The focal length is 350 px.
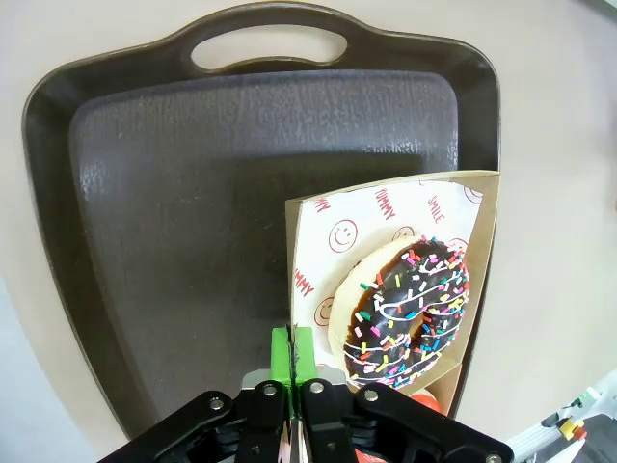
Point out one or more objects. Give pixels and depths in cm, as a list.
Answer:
- donut box (489,217): 19.0 cm

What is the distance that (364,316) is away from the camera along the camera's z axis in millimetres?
158

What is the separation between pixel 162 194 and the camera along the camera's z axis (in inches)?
7.72

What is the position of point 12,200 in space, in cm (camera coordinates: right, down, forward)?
(-19.4, -2.6, 17.5)

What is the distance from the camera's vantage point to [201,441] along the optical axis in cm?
8.3

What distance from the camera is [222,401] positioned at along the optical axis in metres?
0.091

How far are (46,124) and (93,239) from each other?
0.256 feet

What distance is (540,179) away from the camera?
256mm

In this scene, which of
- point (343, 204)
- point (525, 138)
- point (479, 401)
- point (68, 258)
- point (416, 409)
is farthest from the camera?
point (479, 401)

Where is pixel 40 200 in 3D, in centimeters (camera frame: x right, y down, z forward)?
(-14.8, -2.2, 15.8)

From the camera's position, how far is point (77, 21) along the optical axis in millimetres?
152

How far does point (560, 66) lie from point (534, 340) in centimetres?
29.1

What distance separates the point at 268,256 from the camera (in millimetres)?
221

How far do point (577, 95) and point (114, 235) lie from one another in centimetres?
40.6

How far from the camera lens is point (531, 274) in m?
0.289

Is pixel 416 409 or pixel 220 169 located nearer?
pixel 416 409

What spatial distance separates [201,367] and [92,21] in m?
0.247

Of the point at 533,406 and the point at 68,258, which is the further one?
the point at 533,406
